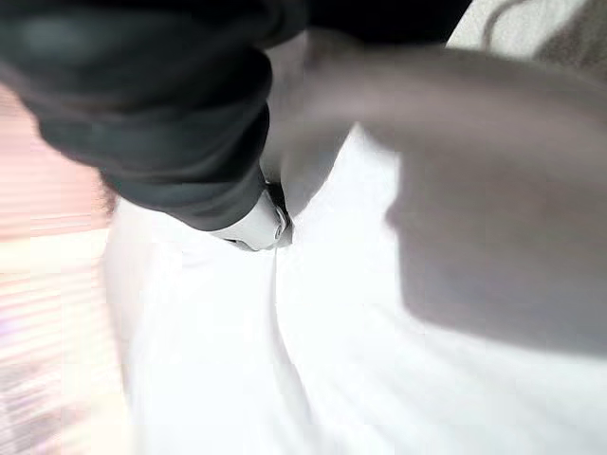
Range to the point at (138, 25) in inches? Answer: 2.9 inches.
What's the camera's distance to the point at (77, 88) in inches? Answer: 3.2 inches.
Depth reading at the point at (66, 72) in inches? Answer: 3.1 inches.
Not the pixel distance, the real one: how far is the point at (402, 108) from the point at (138, 25) in inches? Answer: 3.7 inches.
Can you measure the point at (220, 70) to the point at (24, 43) in inches? Answer: 1.9 inches.
